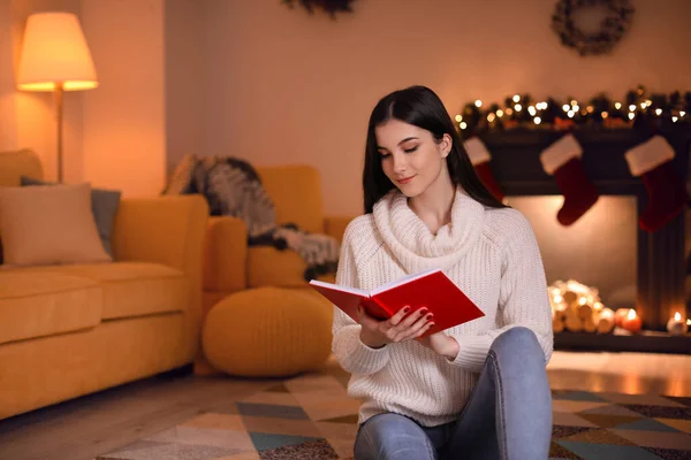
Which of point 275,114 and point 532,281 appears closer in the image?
point 532,281

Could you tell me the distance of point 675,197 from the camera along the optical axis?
164 inches

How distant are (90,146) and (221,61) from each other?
3.31ft

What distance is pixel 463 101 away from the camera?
4.89 m

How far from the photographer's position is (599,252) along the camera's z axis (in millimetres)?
4488

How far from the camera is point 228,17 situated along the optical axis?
5.39m

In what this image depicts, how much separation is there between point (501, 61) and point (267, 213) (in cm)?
152

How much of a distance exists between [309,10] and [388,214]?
3656mm

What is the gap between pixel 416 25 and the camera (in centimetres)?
501

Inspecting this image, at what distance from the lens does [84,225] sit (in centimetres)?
335

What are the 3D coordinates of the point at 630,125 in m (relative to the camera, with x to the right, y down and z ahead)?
(1.35, -0.49, 4.29)

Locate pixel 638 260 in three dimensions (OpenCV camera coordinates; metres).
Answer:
(1.40, 0.15, 4.32)

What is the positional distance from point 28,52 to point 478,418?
10.3ft

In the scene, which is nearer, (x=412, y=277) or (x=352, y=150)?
(x=412, y=277)

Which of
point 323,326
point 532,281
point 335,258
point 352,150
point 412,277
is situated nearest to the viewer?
point 412,277

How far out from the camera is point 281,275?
13.0ft

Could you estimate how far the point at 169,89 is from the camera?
4.86 metres

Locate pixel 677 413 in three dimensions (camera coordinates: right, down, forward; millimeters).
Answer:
(1021, 564, 2779)

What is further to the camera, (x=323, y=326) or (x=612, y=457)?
(x=323, y=326)

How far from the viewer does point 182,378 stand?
11.3ft

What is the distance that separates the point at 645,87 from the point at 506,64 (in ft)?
2.38

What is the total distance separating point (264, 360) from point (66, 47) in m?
1.77

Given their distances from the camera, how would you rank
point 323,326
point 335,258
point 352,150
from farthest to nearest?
point 352,150 → point 335,258 → point 323,326
